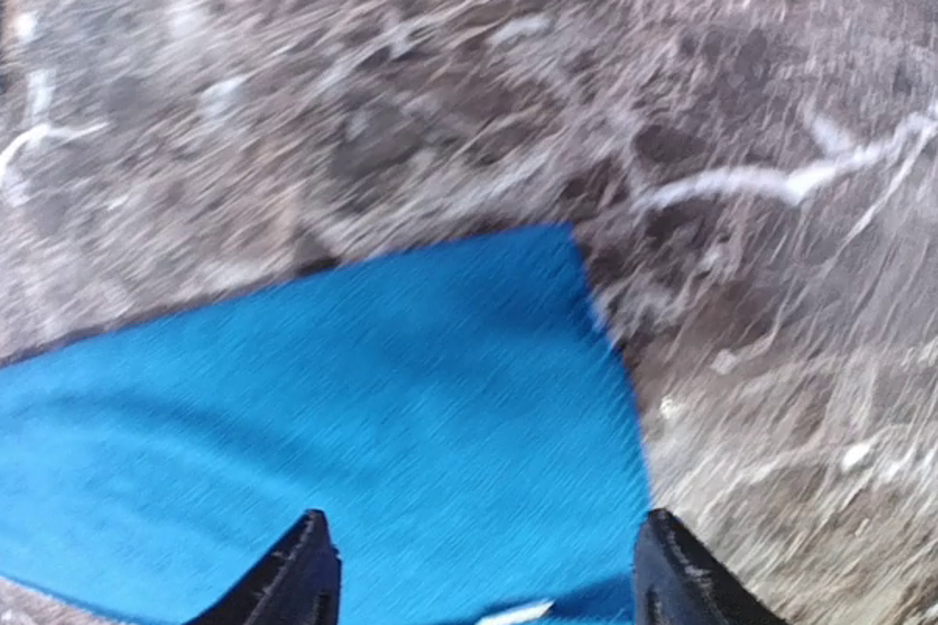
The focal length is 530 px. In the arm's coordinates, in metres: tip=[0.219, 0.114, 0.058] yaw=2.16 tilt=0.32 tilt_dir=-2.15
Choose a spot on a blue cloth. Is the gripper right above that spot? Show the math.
Blue cloth: pixel (433, 396)
Spot straight below the gripper: (509, 433)
Error right in the picture ≈ -0.021 m
Error up in the picture ≈ 0.010 m
Picture right, in the arm's axes = (cos(yaw), sin(yaw)) = (cos(2.16), sin(2.16)) = (-0.556, 0.831)
Picture up, in the arm's axes = (-sin(yaw), cos(yaw)) = (-0.831, -0.556)
Move = error right × picture right + error up × picture up = -0.021 × (-0.556, 0.831) + 0.010 × (-0.831, -0.556) = (0.003, -0.023) m
Target = tip + move = (0.219, 0.114) + (0.003, -0.023) = (0.222, 0.091) m
Length of the move = √(0.003² + (-0.023)²) = 0.023 m
Lined up (within 0.02 m)? 0.023 ≥ 0.02, so no
